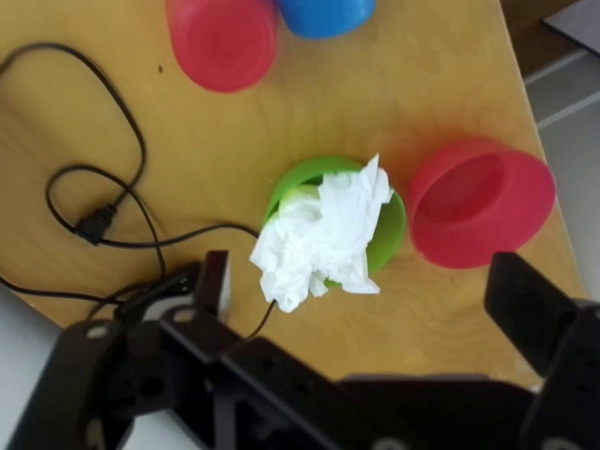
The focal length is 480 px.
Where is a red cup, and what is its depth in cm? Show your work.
Location: (223, 18)
Opposite edges: (170, 36), (276, 36)
Size in the image = 276 − 170 = 106 px
Actual size ≈ 5.6 cm
Depth = focal length × actual size / size in the image = 480 × 5.6 / 106 = 25.4 cm
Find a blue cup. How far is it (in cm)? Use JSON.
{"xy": [327, 7], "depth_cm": 26.1}
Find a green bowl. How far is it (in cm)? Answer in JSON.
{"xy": [306, 173], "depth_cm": 36.4}
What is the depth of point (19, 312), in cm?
48.4
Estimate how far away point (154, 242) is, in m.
0.42
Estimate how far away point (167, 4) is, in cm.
29.6
